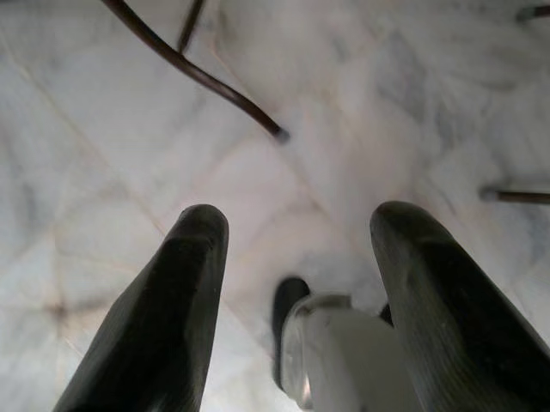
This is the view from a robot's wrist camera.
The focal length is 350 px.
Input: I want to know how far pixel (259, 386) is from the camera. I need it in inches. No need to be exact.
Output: 24 in.
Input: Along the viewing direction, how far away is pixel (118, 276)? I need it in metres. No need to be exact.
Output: 0.61 m.
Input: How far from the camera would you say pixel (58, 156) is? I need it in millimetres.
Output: 620 mm.
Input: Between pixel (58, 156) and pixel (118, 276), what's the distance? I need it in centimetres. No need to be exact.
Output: 24 cm.
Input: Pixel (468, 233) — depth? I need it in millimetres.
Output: 657 mm.
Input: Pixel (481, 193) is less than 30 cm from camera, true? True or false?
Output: False.
